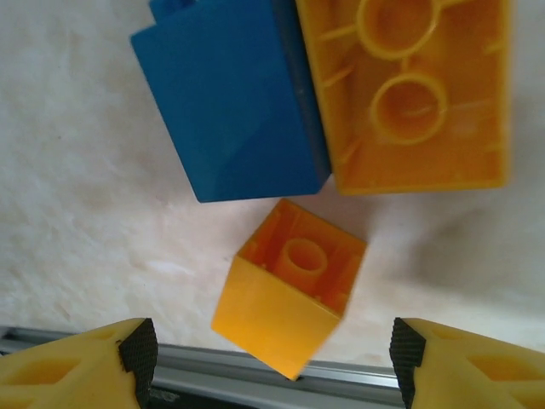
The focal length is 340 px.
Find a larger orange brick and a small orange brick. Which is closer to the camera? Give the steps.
Larger orange brick: at (418, 95), depth ≈ 6.3 cm
Small orange brick: at (289, 289), depth ≈ 8.4 cm
Compare the depths: 6.3 < 8.4
Closer to the camera: larger orange brick
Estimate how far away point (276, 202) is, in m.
0.112
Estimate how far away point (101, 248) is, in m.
0.177
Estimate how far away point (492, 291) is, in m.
0.095
